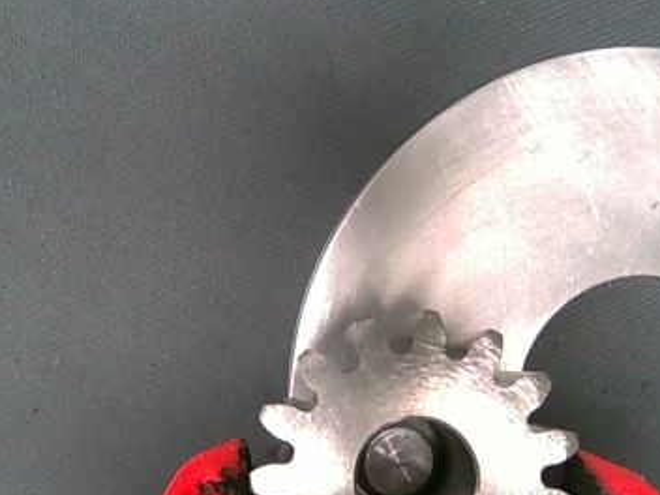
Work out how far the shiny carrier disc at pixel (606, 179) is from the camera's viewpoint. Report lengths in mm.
136

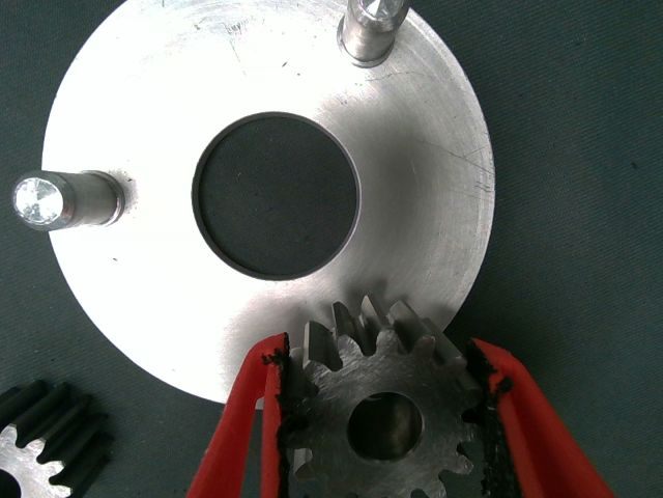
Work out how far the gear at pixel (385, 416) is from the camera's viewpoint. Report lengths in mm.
84

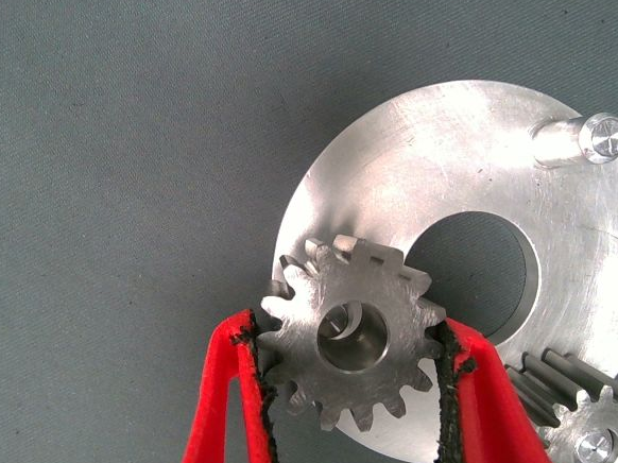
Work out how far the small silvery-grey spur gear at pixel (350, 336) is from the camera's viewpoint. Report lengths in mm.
99

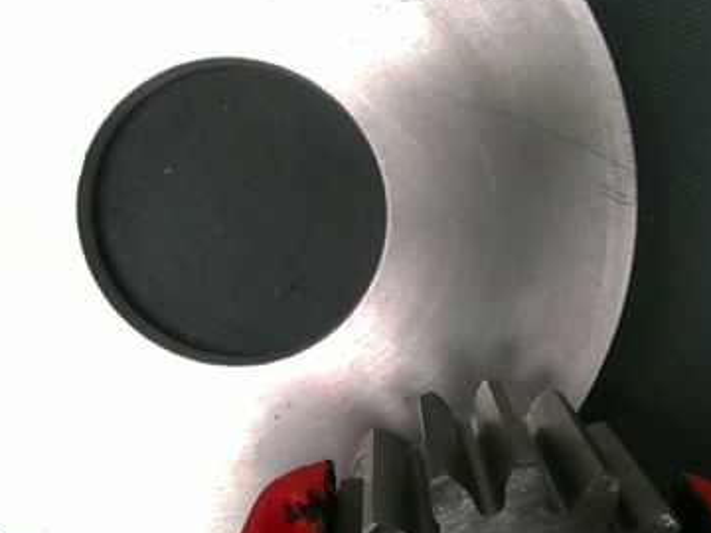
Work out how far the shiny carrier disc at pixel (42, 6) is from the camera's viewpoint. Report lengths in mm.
123

